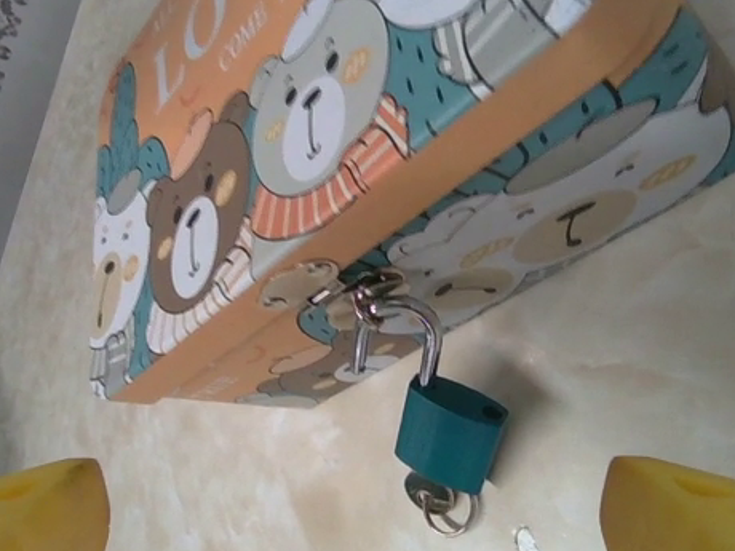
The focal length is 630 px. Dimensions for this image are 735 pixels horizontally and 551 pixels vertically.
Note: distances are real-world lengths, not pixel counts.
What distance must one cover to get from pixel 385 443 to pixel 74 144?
17.12 inches

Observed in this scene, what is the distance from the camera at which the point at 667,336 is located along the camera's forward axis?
139mm

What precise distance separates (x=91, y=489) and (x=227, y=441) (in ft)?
0.561

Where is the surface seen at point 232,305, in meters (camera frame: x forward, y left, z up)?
(0.136, 0.029, -0.007)

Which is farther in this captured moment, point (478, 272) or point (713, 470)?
point (478, 272)

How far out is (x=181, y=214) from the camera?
0.162 meters

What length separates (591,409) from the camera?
14.8 cm

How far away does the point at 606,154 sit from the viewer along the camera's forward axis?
119 mm

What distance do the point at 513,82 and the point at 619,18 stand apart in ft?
0.054

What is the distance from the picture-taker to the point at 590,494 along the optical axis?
145 millimetres

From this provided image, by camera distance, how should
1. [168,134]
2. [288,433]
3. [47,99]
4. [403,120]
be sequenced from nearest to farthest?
1. [403,120]
2. [168,134]
3. [288,433]
4. [47,99]

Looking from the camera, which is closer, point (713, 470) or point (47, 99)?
point (713, 470)

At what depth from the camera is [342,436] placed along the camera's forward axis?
20.7cm

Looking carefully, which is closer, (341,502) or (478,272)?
(478,272)

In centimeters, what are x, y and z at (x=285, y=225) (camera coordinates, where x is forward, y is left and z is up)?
(12.5, 1.6, 1.0)

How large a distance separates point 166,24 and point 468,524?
17.6 centimetres

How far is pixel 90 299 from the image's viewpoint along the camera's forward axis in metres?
0.407

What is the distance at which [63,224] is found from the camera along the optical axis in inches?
19.16

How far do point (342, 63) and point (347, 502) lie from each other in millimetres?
137

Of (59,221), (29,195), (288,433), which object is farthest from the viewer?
(29,195)

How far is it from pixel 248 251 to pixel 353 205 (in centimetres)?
3.1

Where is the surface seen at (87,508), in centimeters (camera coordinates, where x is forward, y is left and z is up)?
(8.8, 3.9, -3.3)

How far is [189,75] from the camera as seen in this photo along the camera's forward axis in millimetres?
178
